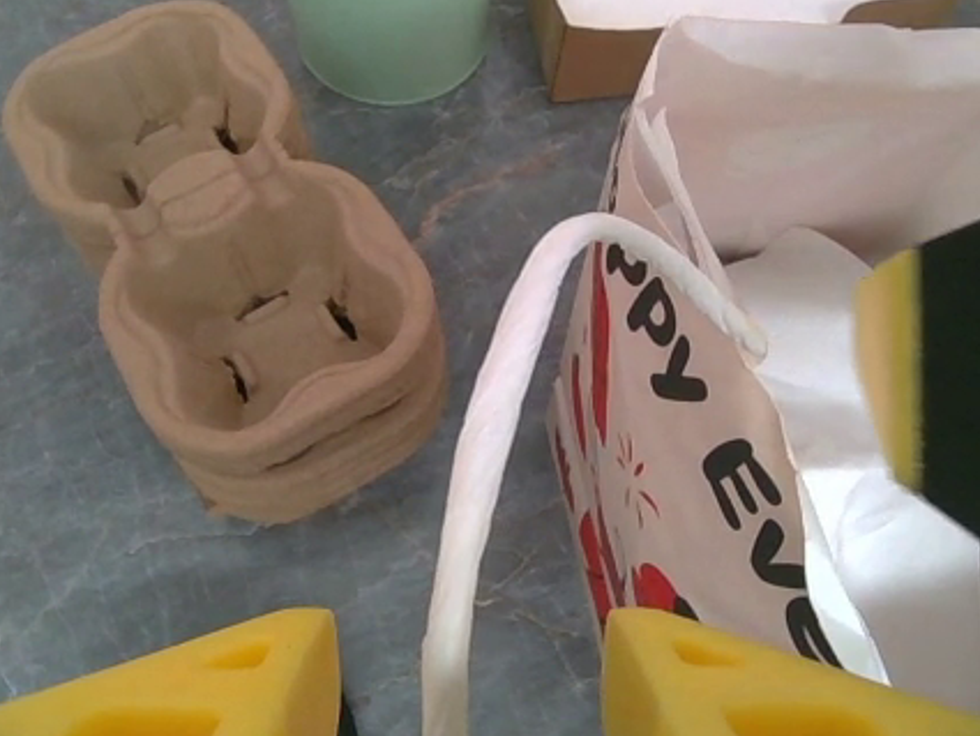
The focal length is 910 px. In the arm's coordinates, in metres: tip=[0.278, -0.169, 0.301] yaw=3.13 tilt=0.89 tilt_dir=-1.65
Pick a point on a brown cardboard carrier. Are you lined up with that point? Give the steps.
Brown cardboard carrier: pixel (270, 326)
Where the gripper would land, going straight down: (421, 717)
Offset right in the picture: about -0.061 m
Offset up in the picture: about 0.136 m
Picture right, in the arm's axes = (cos(yaw), sin(yaw)) = (cos(3.13), sin(3.13)) = (-1.000, 0.012)
Picture up, in the arm's axes = (-sin(yaw), cos(yaw)) = (-0.012, -1.000)
Move = offset right * picture right + offset up * picture up = -0.061 * (-1.000, 0.012) + 0.136 * (-0.012, -1.000) = (0.059, -0.137) m
Target = tip + move = (0.278, -0.169) + (0.059, -0.137) = (0.337, -0.306) m
Distance to move = sqrt(0.059^2 + (-0.137)^2) = 0.149 m
Lined up (within 0.02 m)? 0.149 >= 0.02, so no
